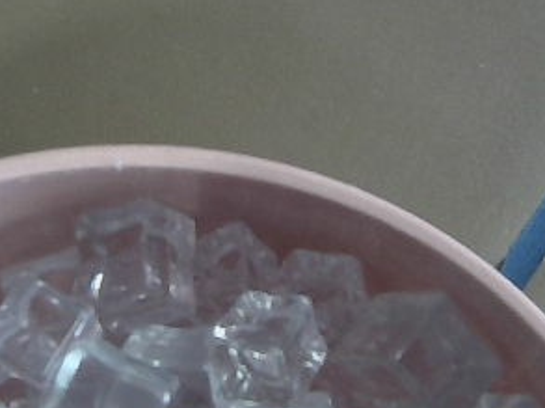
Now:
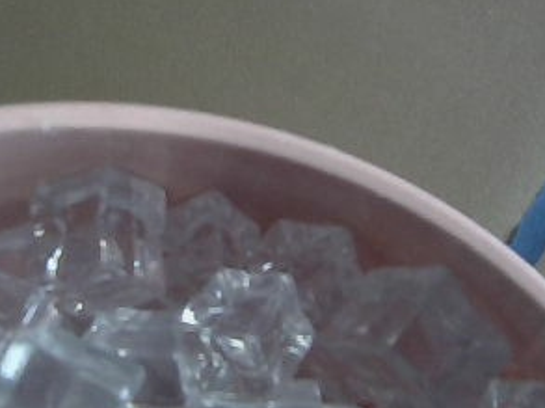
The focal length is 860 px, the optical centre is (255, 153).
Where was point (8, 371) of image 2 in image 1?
[62, 377]
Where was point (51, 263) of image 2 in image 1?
[94, 283]
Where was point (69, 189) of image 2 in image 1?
[112, 218]
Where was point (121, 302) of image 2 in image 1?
[153, 320]
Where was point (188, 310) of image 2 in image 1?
[219, 326]
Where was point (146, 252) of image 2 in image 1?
[178, 275]
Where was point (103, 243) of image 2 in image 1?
[147, 266]
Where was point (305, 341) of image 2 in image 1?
[320, 357]
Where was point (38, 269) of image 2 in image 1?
[83, 288]
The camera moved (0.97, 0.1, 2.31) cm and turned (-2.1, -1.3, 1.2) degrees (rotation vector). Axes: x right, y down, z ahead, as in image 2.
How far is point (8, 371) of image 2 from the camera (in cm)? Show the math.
Match in image 1: (62, 377)
Lens distortion: small
Without the rotation = (62, 377) rotated by (2.1, 1.3, -1.2) degrees = (88, 346)
Parallax in x = 88 - 8 = 80 px
Pixels from centre = 88 - 255 = -167 px
Depth = (focal length · move right - pixels from centre · move ahead) / parallax = (860 · 0.97 - (-167) · 2.31) / 80 = (834.2 - (-385.77)) / 80 = 1219.97 / 80 = 15.2 cm
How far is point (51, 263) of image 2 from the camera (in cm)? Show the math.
Match in image 1: (94, 283)
Lens distortion: small
Without the rotation = (94, 283) rotated by (2.1, 1.3, -1.2) degrees = (117, 254)
Parallax in x = 117 - 51 = 66 px
Pixels from centre = 117 - 255 = -138 px
Depth = (focal length · move right - pixels from centre · move ahead) / parallax = (860 · 0.97 - (-138) · 2.31) / 66 = (834.2 - (-318.78)) / 66 = 1152.98 / 66 = 17.5 cm
